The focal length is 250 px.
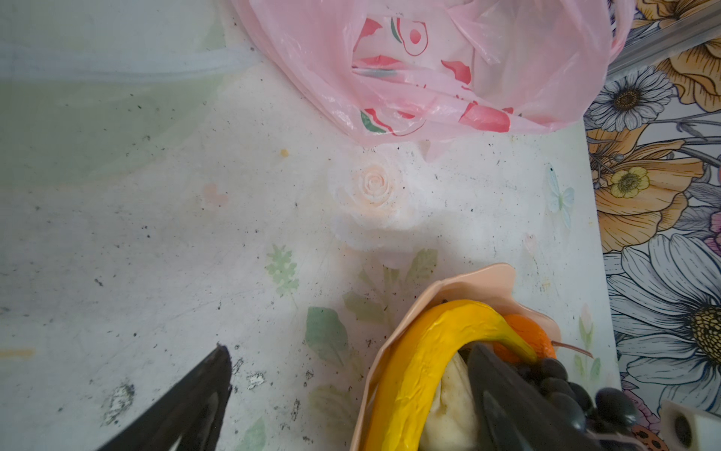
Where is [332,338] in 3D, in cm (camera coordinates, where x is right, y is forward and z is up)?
(-1.6, 19.3, -8.6)

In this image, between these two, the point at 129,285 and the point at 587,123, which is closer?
the point at 129,285

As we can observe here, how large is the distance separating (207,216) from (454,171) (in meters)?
0.248

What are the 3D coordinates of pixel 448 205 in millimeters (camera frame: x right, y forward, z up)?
(104, 276, 13)

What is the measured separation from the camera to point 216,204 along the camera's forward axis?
0.549ft

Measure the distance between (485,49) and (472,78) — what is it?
6.2 cm

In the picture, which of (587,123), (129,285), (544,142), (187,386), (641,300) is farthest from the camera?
(587,123)

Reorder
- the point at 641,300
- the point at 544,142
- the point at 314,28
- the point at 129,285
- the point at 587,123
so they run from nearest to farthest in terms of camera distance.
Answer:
the point at 129,285, the point at 314,28, the point at 544,142, the point at 641,300, the point at 587,123

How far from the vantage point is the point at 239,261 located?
6.67 inches

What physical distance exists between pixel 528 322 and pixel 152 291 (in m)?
0.285

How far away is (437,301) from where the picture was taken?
19.3 centimetres

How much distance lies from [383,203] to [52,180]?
0.691 feet

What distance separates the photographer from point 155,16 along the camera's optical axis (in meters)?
0.164

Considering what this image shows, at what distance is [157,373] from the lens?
0.142 m

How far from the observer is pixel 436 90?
191 millimetres

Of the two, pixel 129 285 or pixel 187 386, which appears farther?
pixel 129 285

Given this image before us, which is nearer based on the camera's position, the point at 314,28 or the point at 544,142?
the point at 314,28

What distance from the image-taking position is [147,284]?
145 mm

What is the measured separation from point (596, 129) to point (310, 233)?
77.5 centimetres

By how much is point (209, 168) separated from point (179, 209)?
3.1 centimetres

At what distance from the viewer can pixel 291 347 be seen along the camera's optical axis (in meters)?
0.178

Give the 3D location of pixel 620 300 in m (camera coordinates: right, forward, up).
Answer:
(0.591, 0.558, -0.169)

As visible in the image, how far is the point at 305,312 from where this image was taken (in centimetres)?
18.5
